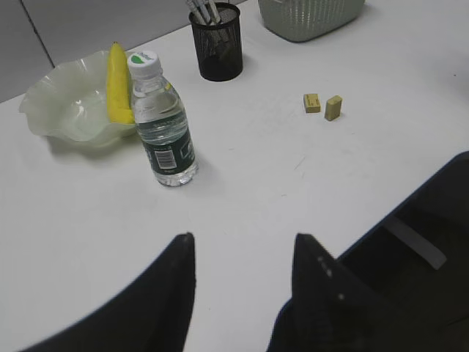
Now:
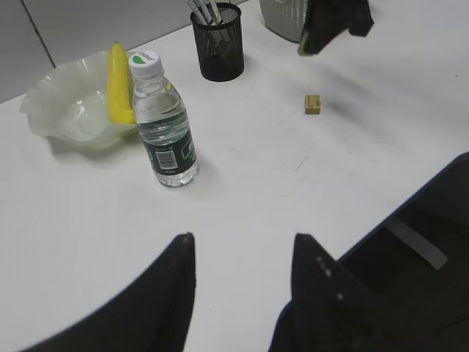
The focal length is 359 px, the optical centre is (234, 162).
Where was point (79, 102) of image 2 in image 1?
[78, 102]
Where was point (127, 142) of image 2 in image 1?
[127, 142]
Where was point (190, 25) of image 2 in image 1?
[189, 25]
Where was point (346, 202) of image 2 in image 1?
[345, 201]
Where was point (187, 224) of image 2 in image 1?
[186, 223]
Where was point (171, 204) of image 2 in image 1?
[170, 204]
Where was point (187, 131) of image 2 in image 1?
[186, 131]
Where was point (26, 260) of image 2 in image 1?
[25, 260]
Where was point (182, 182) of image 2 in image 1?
[181, 182]
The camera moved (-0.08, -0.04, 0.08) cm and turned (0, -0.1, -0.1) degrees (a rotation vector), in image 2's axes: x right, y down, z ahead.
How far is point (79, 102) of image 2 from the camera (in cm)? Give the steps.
Same point in image 1: (78, 102)
Lens distortion: small
With the camera's turn undone = (78, 102) rotated by (0, 0.1, 0.1) degrees = (79, 102)
Disparity in x = 79 - 79 = 0 px, too small to triangulate
Depth by eye ≈ 60.3 cm
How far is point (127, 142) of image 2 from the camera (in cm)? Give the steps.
Same point in image 1: (127, 142)
Lens distortion: small
With the camera's turn undone = (127, 142) rotated by (0, 0.1, 0.1) degrees = (128, 142)
Disparity in x = 128 - 127 = 1 px, too small to triangulate
Depth by eye ≈ 53.3 cm
